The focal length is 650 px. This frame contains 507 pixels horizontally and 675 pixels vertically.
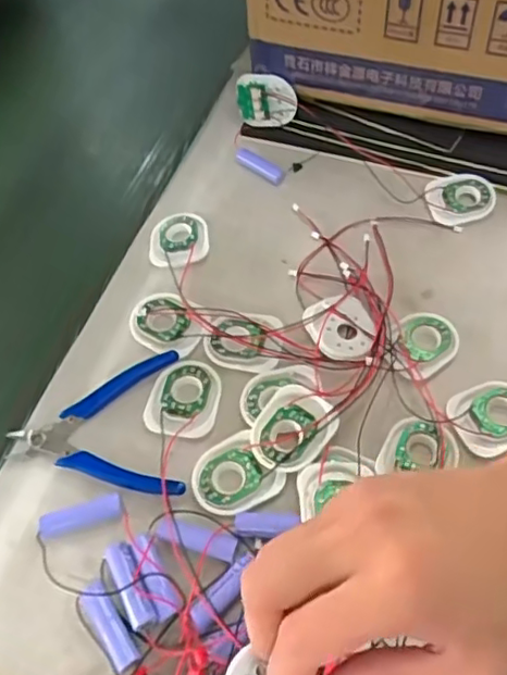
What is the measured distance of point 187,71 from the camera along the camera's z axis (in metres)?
0.734

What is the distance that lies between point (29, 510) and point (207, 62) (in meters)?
0.537

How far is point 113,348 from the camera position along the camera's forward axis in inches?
19.30

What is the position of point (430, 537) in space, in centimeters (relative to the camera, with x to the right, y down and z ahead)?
(6.3, 7.1, 23.3)

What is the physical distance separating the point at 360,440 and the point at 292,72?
332 millimetres

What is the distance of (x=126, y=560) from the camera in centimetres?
40.0

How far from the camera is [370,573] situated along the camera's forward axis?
0.226m

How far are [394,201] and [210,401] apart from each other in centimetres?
24.3

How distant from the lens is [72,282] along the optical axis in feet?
2.532

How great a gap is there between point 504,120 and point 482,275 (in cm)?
13.8

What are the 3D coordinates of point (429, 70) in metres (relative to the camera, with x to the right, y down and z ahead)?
(0.146, -0.223, 0.515)

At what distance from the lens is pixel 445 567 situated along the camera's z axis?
0.225 meters

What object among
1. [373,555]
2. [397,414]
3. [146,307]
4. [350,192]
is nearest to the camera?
[373,555]

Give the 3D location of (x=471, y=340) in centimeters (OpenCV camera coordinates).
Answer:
(16.7, 0.2, 48.7)

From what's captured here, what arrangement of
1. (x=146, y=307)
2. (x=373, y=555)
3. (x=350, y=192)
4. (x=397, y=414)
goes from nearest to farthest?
(x=373, y=555) → (x=397, y=414) → (x=146, y=307) → (x=350, y=192)

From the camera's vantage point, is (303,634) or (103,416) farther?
(103,416)

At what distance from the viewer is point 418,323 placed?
1.587 feet

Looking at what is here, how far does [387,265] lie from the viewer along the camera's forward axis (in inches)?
20.38

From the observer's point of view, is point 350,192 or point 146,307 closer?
point 146,307

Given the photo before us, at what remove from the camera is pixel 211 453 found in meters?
0.435

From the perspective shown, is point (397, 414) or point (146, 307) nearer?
point (397, 414)

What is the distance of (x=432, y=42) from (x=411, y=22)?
2.4 cm

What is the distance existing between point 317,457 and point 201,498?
78 mm
